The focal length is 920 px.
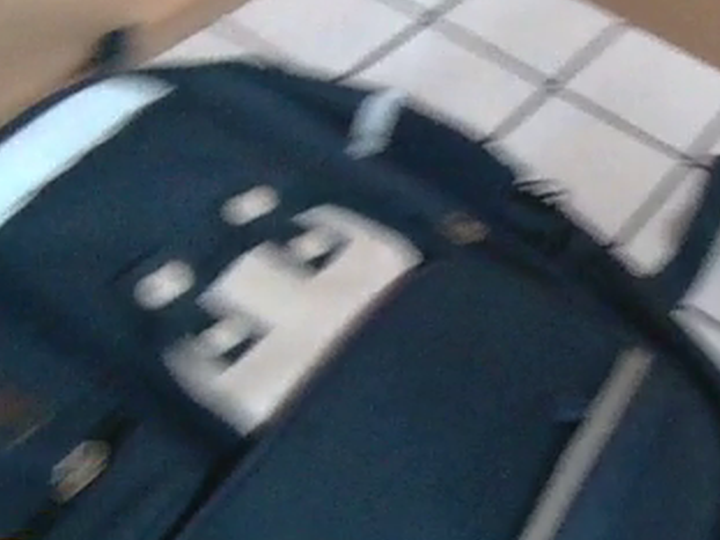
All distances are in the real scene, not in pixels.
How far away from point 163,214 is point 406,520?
0.18m

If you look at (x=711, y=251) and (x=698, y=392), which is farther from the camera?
(x=711, y=251)

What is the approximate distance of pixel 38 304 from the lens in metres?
0.39

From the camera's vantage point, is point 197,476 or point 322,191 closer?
point 197,476

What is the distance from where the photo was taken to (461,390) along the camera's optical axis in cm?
36.8

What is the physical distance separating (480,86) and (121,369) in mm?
302

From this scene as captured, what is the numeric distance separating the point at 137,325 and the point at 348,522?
12.4cm

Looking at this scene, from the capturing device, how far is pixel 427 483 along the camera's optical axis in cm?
34.4

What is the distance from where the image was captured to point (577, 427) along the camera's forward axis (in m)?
0.36

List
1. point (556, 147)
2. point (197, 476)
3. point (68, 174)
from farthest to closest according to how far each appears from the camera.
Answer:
point (556, 147), point (68, 174), point (197, 476)

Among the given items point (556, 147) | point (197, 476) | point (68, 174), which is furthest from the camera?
point (556, 147)

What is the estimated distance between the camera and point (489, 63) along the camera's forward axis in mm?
587

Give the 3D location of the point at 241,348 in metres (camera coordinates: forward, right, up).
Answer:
(0.386, -0.047, -0.032)

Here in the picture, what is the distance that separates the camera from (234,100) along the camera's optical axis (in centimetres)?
47.2

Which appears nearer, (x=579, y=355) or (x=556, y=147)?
(x=579, y=355)

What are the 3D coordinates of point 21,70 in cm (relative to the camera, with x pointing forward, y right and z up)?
(56.2, -19.6, 11.7)

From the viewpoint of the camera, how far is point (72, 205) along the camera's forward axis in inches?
16.64

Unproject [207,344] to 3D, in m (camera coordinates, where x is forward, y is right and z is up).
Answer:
(0.386, -0.061, -0.030)

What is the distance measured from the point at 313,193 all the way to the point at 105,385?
0.13m

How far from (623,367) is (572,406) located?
31 mm

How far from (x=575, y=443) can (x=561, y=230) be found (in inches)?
4.93

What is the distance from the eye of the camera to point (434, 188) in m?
0.46

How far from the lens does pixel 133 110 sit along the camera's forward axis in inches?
17.95
